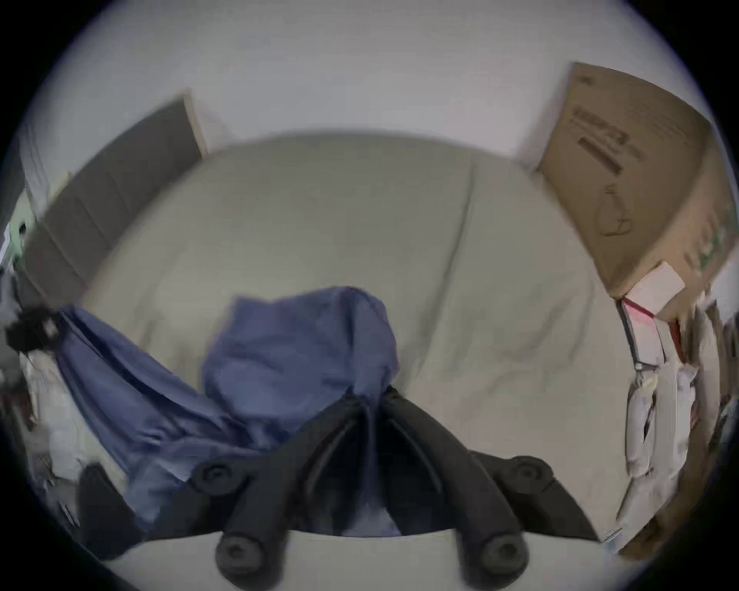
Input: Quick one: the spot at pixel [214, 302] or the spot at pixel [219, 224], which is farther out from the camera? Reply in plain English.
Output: The spot at pixel [219, 224] is the more distant one.
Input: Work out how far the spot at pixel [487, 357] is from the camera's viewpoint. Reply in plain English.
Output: About 22.6 cm from the camera.
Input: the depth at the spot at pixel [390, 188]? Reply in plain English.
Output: Its depth is about 41.2 cm.
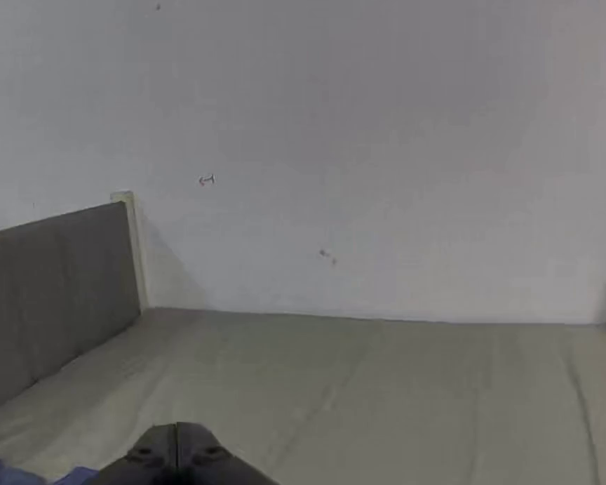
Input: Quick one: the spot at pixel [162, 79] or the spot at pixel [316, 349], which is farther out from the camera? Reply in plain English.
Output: The spot at pixel [162, 79] is the more distant one.
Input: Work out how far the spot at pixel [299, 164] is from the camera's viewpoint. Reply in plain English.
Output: About 105.0 cm from the camera.
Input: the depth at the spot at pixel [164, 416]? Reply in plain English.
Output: Its depth is about 63.5 cm.
